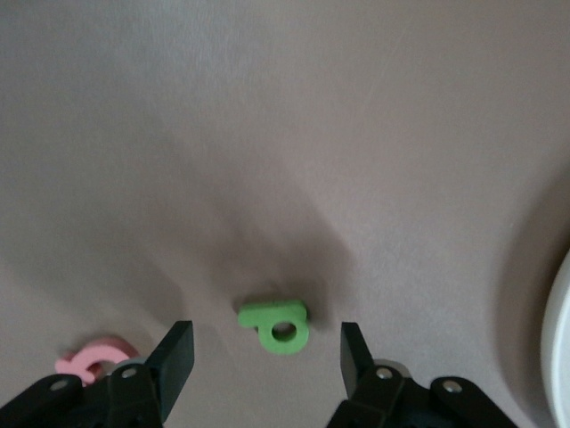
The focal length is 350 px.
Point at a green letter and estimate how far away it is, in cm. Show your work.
Pixel: (277, 324)
Edges: (271, 301), (276, 353)
Size in pixels = √((276 − 271)² + (353 − 301)²) = 52 px
Actual size ≈ 2.5 cm
Depth = focal length × actual size ÷ size in pixels = 350 × 2.5 ÷ 52 = 16.8 cm
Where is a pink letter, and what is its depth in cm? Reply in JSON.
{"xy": [93, 356], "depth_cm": 15.9}
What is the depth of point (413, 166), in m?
0.16
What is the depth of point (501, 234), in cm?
16.4
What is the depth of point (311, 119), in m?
0.15
